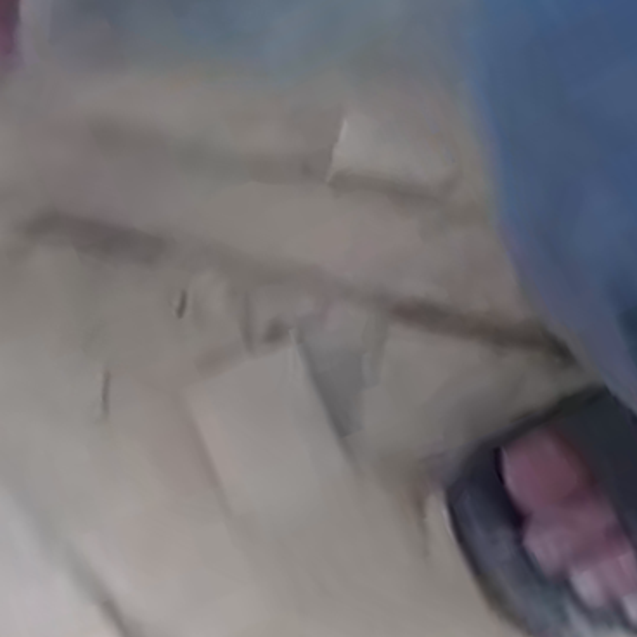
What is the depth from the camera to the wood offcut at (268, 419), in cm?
52.8
